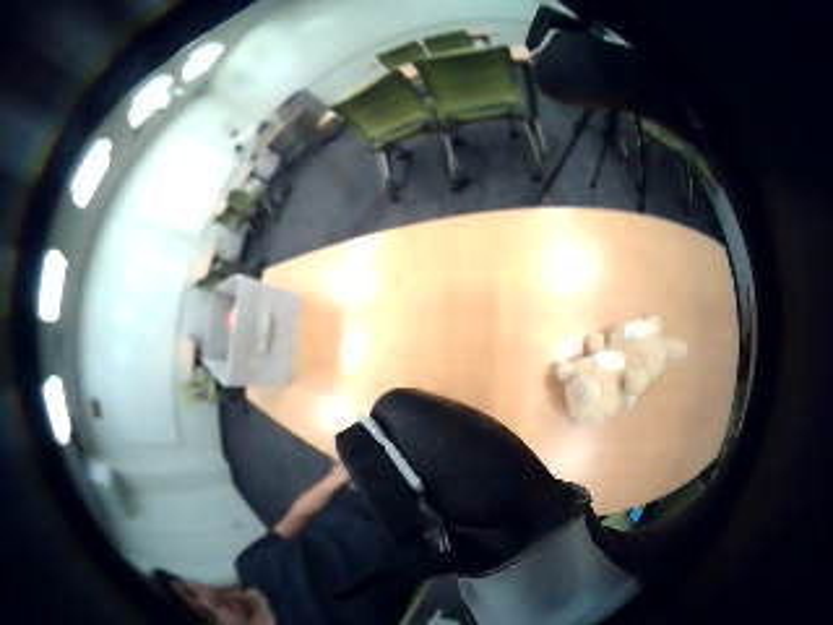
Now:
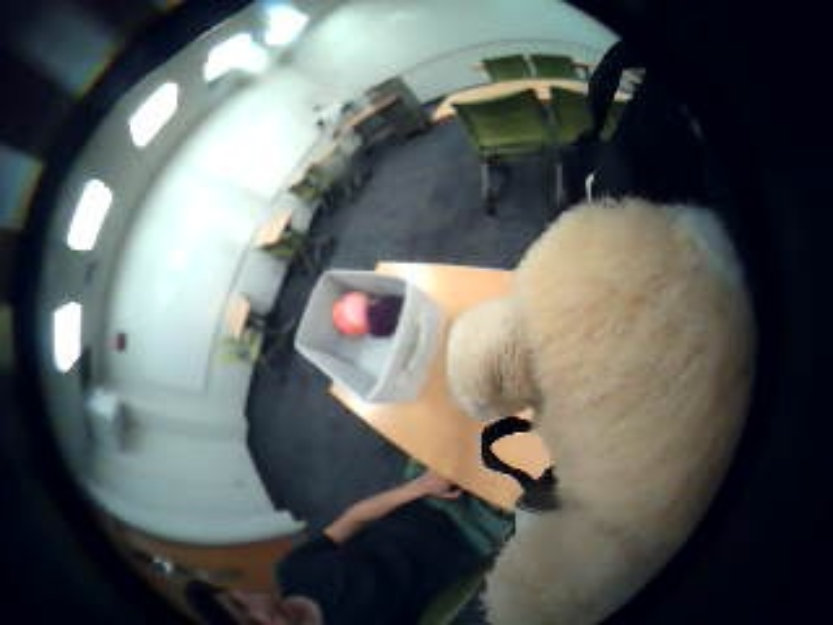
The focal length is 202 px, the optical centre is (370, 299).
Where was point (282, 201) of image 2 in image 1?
[210, 233]
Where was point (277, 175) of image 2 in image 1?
[203, 208]
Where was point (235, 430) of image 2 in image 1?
[219, 473]
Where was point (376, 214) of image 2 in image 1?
[297, 227]
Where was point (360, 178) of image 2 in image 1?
[280, 195]
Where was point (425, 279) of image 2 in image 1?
[291, 273]
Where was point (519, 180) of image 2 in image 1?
[419, 162]
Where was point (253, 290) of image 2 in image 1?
[198, 328]
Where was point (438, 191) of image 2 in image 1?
[348, 192]
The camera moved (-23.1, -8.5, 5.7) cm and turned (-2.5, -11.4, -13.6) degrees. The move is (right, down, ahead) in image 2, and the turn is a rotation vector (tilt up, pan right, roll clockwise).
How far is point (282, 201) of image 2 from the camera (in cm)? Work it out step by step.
Match in image 1: (210, 233)
Lens distortion: too large to triangulate
Estimated depth ~ 271.4 cm
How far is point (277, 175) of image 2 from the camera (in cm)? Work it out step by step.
Match in image 1: (203, 208)
Lens distortion: too large to triangulate
Estimated depth ~ 257.5 cm
